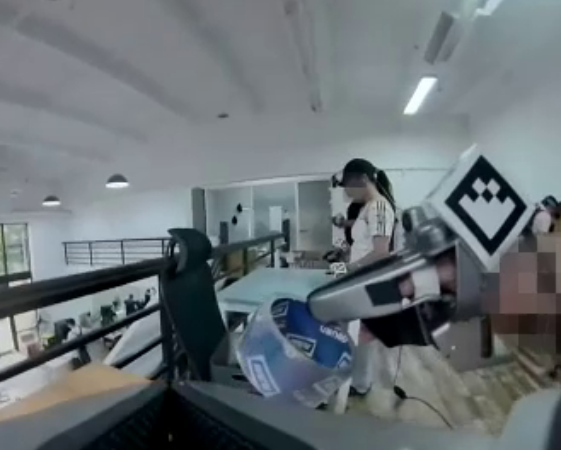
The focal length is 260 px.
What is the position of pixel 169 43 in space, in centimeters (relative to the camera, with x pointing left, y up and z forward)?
(128.9, 259.5, 303.9)

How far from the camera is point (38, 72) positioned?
7.878 feet

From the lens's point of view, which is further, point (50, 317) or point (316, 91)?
point (50, 317)

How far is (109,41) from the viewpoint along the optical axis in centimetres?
260.7

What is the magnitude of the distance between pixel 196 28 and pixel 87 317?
9224 millimetres

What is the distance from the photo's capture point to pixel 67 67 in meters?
2.628

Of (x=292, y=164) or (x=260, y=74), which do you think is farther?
(x=292, y=164)

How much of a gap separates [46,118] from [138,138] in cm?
238.2

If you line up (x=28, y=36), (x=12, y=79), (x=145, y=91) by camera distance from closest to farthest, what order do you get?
(x=28, y=36), (x=12, y=79), (x=145, y=91)

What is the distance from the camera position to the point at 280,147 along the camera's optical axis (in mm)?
5713

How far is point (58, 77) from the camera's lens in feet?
8.955

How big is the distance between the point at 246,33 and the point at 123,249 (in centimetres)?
590.4

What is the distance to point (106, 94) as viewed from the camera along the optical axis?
367.1 centimetres

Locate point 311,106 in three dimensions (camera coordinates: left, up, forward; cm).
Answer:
(-72.8, 241.9, 545.6)

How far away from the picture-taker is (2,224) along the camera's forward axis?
4413mm

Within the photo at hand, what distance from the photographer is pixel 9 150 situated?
3655 mm

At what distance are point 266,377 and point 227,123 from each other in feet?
20.483

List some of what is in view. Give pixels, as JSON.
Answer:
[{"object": "tape", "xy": [295, 350]}]
